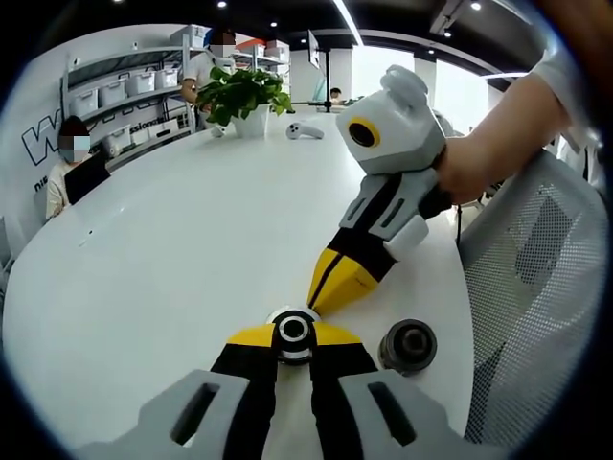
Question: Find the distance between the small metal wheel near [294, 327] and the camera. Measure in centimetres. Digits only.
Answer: 12.2

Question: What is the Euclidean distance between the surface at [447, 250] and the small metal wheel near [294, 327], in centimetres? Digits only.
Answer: 20.6

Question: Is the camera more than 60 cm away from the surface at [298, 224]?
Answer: No.

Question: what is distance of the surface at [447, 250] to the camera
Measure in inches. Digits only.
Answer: 8.0

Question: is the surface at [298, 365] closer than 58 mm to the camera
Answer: No.

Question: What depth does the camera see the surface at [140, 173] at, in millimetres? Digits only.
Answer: 480

